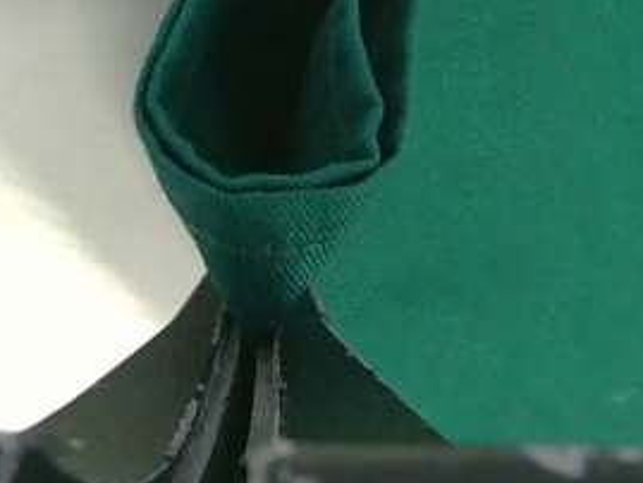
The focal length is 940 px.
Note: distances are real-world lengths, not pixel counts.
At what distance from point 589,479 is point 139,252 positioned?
0.210 metres

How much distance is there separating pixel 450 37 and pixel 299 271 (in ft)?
0.350

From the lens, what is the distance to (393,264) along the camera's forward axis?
228 millimetres

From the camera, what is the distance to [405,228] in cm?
22.6

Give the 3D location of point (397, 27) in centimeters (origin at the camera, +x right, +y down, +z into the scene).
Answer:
(1.6, -4.5, 19.6)

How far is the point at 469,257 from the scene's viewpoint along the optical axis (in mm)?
242

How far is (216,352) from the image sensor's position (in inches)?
3.93

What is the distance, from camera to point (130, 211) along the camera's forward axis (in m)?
0.226

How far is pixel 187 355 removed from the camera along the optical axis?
0.099 metres

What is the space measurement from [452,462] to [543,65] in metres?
0.211

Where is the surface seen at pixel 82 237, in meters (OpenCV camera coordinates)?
(-0.057, -0.001, 0.223)

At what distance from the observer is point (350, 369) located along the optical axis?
96 millimetres

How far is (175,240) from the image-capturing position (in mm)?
240

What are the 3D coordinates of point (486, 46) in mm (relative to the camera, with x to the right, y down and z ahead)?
(39, -46, 219)

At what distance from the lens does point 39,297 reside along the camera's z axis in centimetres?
22.7
